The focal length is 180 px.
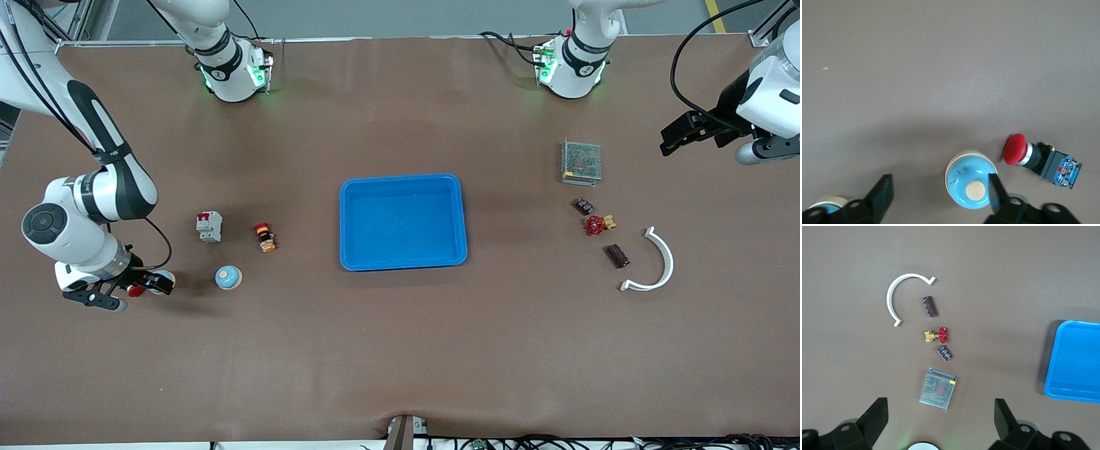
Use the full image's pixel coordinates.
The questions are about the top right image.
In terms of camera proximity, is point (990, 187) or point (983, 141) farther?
point (983, 141)

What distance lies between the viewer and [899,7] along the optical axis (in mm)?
223

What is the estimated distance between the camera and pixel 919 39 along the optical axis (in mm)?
224

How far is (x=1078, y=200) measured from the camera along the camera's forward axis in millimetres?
225

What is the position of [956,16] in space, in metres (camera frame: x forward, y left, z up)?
(0.224, -0.006, 0.121)

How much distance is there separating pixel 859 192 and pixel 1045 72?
0.28 m

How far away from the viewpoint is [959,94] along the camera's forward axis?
0.22 metres

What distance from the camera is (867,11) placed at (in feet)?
0.73

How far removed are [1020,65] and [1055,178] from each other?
0.447ft

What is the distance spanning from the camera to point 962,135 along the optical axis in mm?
223

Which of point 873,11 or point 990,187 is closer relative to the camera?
point 990,187

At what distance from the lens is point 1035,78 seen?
0.740 ft

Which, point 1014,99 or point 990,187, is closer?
point 990,187

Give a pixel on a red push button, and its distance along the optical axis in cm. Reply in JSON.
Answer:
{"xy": [1021, 150], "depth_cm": 19.2}

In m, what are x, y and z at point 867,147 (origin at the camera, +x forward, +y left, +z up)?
(0.221, 0.104, -0.043)

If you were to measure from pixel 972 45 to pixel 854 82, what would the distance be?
15.4cm

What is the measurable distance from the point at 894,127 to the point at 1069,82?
22.7 centimetres

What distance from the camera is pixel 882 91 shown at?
0.22m
